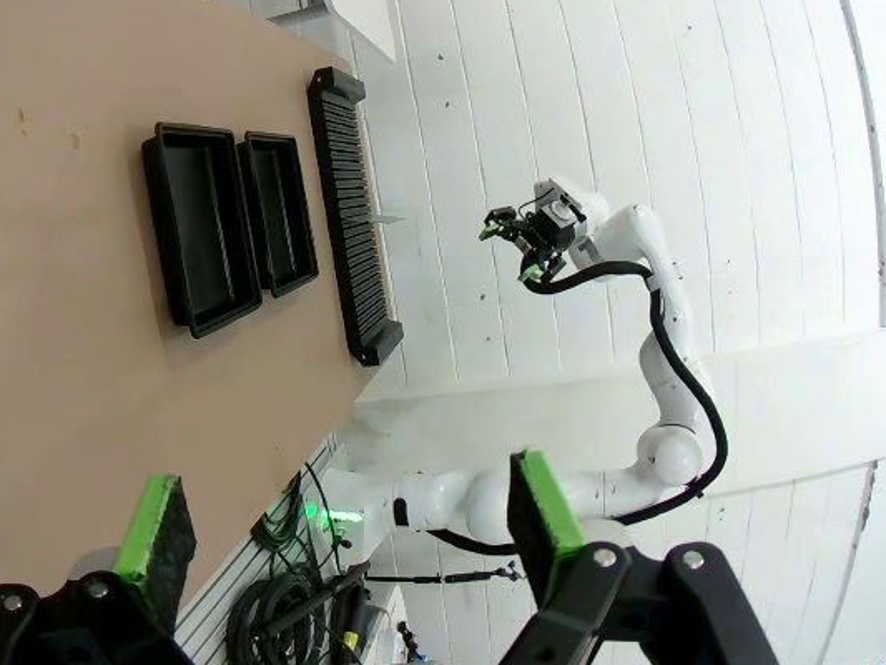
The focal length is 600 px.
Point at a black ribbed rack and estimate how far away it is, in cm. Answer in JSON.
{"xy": [373, 333], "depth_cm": 101.2}
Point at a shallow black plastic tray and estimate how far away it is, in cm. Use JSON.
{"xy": [191, 162], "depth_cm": 57.2}
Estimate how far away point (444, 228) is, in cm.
210.8
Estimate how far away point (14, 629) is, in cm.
7.8
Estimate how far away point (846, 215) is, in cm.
169.2
